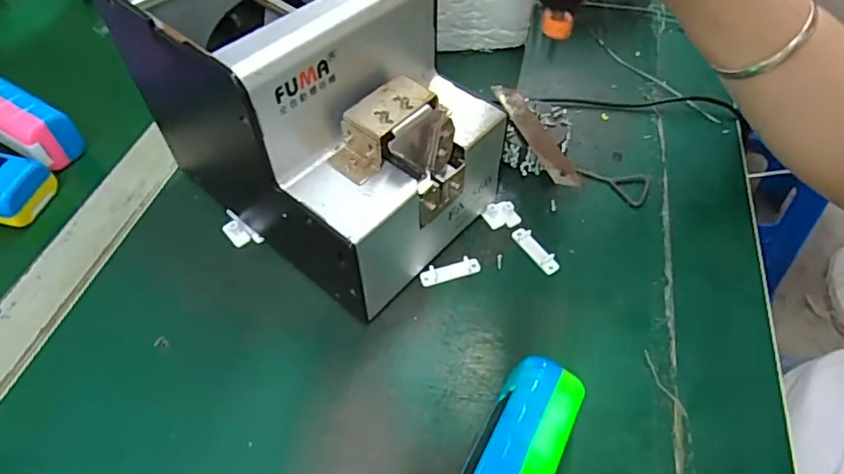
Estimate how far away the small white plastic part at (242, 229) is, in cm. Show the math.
Edge pixels: (226, 210), (262, 242)
True span ~ 3.1 cm
Span in pixels = sqrt((262 - 226)**2 + (242 - 210)**2) = 48 px
Focal length ~ 550 px
Distance = focal length * true span / span in pixels = 550 * 3.1 / 48 = 35.5 cm
